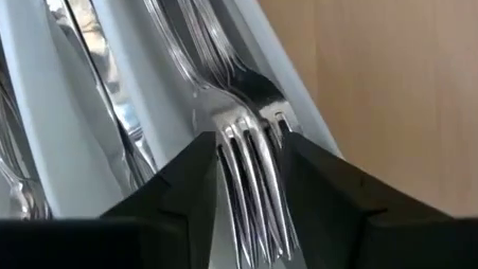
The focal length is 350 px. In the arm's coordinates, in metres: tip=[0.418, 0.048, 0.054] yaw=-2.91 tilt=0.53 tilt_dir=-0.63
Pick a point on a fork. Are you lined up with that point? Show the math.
Fork: at (244, 194)
Where the gripper would land: (271, 142)
Gap right in the image ≈ -0.010 m
Gap up in the image ≈ -0.021 m
Image right, in the arm's axes = (cos(yaw), sin(yaw)) = (cos(-2.91), sin(-2.91)) = (-0.973, -0.230)
Image up, in the arm's axes = (-sin(yaw), cos(yaw)) = (0.230, -0.973)
Move = gap right × image right + gap up × image up = -0.010 × (-0.973, -0.230) + (-0.021) × (0.230, -0.973) = (0.005, 0.023) m
New position = tip + move = (0.418, 0.048) + (0.005, 0.023) = (0.423, 0.071) m
Distance to move = √(0.005² + 0.023²) = 0.024 m
Lined up (within 0.02 m)? 0.024 ≥ 0.02, so no
